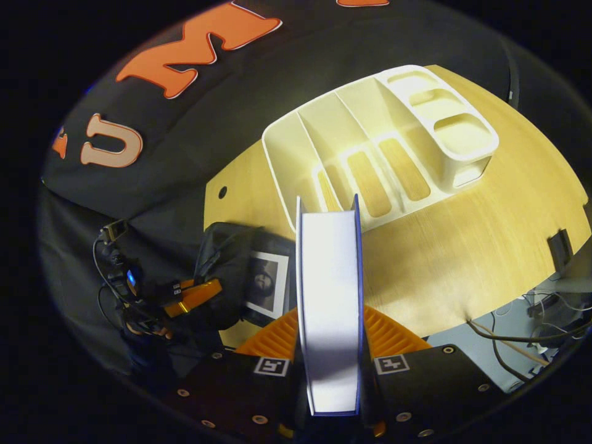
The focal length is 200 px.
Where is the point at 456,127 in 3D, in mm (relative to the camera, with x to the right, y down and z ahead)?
(215, -156, 179)

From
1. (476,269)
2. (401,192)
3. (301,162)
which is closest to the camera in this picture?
(476,269)

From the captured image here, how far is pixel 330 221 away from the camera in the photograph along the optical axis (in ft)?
0.37

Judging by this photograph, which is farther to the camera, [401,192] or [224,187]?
[224,187]

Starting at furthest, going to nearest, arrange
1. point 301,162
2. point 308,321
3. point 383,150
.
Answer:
1. point 301,162
2. point 383,150
3. point 308,321

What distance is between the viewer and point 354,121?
34.4 cm

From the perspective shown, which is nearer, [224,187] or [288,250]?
[288,250]

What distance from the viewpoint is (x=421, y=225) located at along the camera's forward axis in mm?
296

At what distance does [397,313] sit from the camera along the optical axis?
10.96 inches

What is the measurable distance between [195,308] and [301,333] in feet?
0.94

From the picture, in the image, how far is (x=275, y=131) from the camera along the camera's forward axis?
0.35 m

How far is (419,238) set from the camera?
0.29 metres

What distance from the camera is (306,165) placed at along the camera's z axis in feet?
1.48

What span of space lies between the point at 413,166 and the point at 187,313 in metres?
0.53

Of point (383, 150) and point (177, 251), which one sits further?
point (177, 251)

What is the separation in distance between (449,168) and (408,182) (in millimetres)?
135

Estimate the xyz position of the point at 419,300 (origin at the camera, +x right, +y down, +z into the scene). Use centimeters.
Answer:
(20.3, 15.2, 26.2)

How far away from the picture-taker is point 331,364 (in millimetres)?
84

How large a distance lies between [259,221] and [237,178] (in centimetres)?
26.4

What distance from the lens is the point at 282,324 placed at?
10.8cm

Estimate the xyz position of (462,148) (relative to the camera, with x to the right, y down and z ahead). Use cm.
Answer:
(20.7, -11.2, 17.0)

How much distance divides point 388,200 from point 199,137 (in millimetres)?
631

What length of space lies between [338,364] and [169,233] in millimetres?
1157
